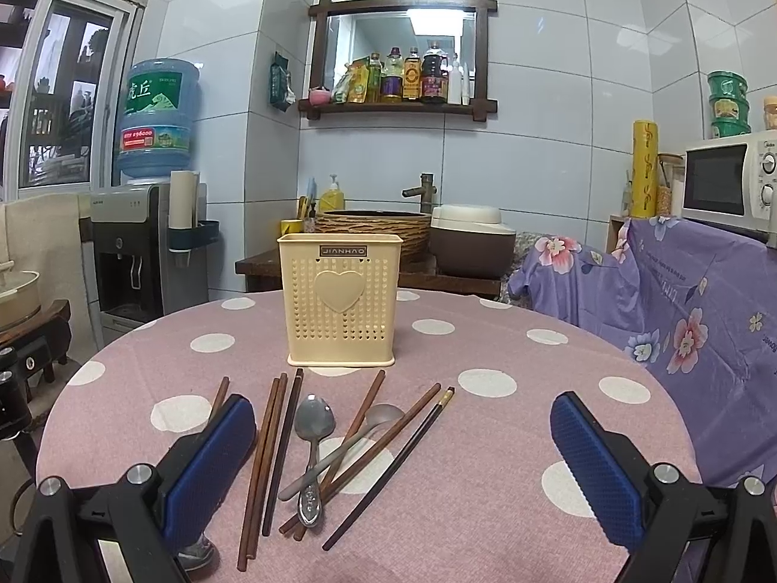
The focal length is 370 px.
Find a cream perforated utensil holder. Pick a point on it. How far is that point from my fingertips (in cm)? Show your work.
Where the fingertips would meet: pixel (404, 392), depth ≈ 12.9 cm
Cream perforated utensil holder: pixel (340, 302), depth ≈ 42.3 cm
Forward = object depth - fingertip depth = 42.3 - 12.9 = 29.4 cm
Right of the fingertips ≈ -7.2 cm
Down from the fingertips ≈ -2.3 cm
Distance = sqrt(forward^2 + right^2 + down^2) = sqrt(29.4^2 + (-7.2)^2 + (-2.3)^2) = 30.4 cm
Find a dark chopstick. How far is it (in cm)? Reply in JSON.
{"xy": [392, 470], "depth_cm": 26.5}
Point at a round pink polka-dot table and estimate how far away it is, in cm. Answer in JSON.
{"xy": [461, 551], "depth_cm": 18.7}
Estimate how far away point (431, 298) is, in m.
0.760
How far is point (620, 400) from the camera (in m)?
0.361
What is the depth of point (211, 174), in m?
1.081
